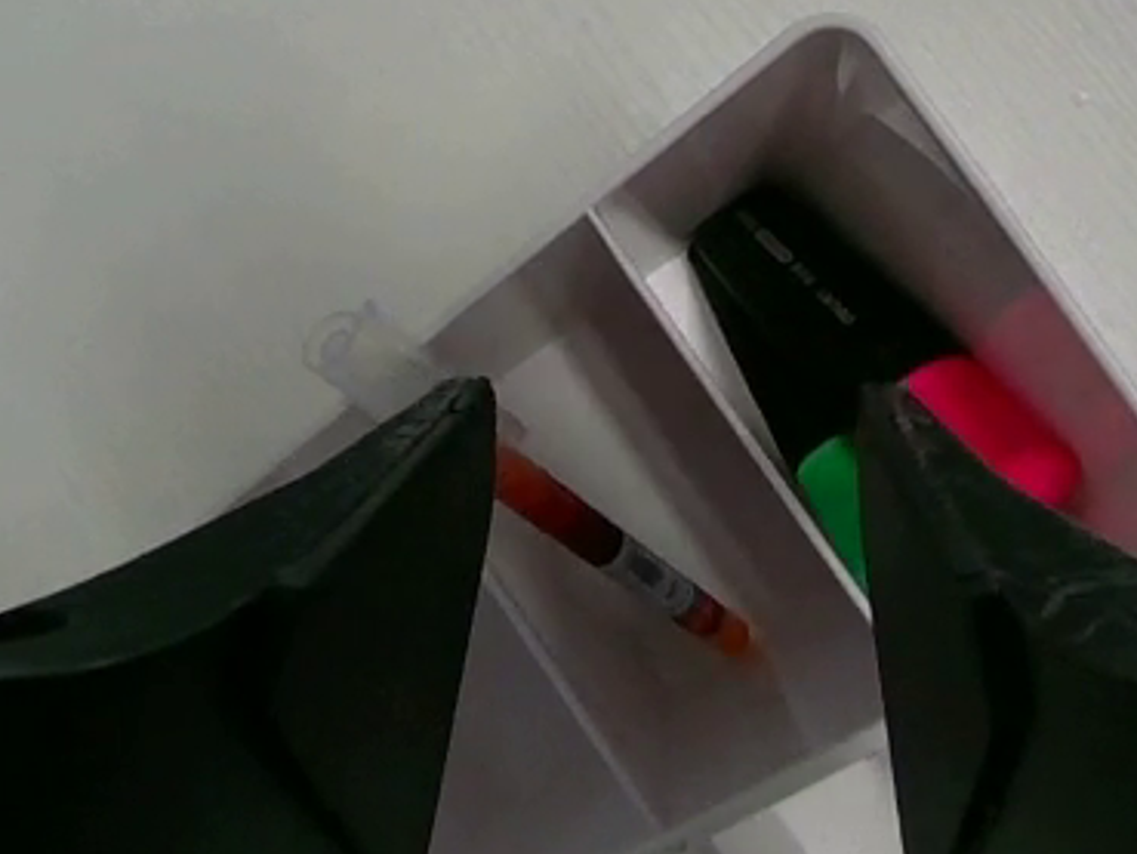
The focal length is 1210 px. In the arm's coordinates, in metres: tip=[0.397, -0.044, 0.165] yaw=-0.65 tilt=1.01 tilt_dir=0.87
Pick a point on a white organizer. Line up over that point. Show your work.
White organizer: pixel (617, 741)
Going straight down, the gripper lands at: (643, 417)
Error right in the image: about -0.005 m
Error up in the image: about -0.058 m
Image right, in the arm's axes = (cos(yaw), sin(yaw)) = (cos(-0.65), sin(-0.65)) = (0.796, -0.605)
Image up, in the arm's axes = (-sin(yaw), cos(yaw)) = (0.605, 0.796)
Move = error right * image right + error up * image up = -0.005 * (0.796, -0.605) + (-0.058) * (0.605, 0.796) = (-0.039, -0.043) m
Goal = tip + move = (0.397, -0.044) + (-0.039, -0.043) = (0.358, -0.087) m
Distance to move = sqrt((-0.039)^2 + (-0.043)^2) = 0.058 m
Lined up to begin with (within 0.02 m)? 0.058 >= 0.02, so no
